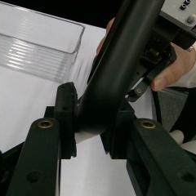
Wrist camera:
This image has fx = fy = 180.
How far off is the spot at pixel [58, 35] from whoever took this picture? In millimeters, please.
Approximately 418 millimeters.

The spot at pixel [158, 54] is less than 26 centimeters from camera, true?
Yes.

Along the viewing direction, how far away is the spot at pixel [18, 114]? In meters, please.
Approximately 0.270 meters.

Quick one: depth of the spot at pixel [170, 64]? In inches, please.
Approximately 8.2 inches.

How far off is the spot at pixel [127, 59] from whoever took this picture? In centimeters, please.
Approximately 7.0 centimeters.

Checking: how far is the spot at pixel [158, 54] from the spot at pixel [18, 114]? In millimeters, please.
Approximately 217 millimeters.

